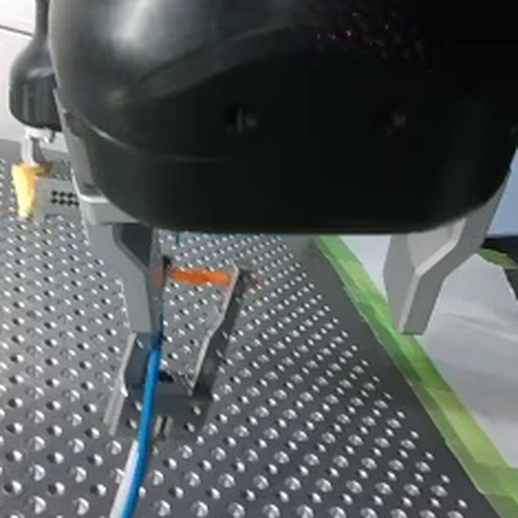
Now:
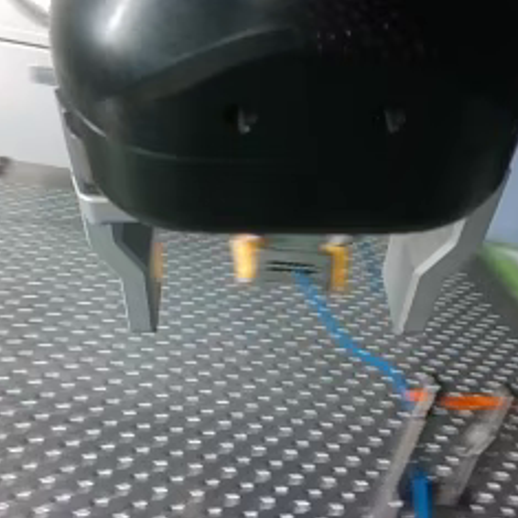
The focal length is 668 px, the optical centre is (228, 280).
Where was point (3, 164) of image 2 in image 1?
out of view
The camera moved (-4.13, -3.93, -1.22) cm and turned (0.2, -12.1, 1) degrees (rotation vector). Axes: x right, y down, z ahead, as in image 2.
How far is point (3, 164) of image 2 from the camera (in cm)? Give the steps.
Match in image 1: out of view, so can't triangulate
Depth ≈ 71.8 cm
